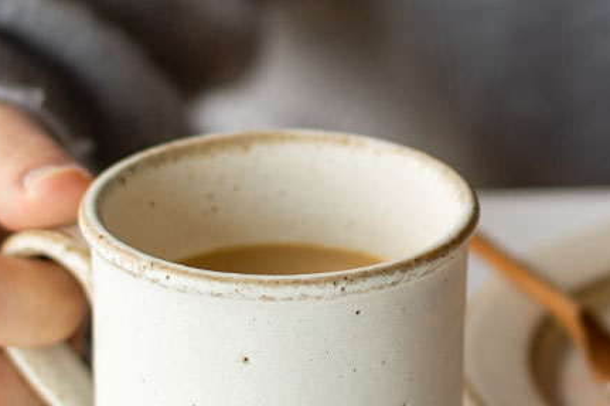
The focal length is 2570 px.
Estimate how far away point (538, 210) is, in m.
0.796
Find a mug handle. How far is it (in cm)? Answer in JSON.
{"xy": [58, 358], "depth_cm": 56.9}
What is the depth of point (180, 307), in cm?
50.8
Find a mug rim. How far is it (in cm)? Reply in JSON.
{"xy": [275, 282], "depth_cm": 50.2}
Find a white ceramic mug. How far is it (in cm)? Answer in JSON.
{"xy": [269, 392], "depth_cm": 51.0}
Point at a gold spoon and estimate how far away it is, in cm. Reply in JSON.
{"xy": [583, 330], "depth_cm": 63.9}
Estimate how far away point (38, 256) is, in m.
0.570
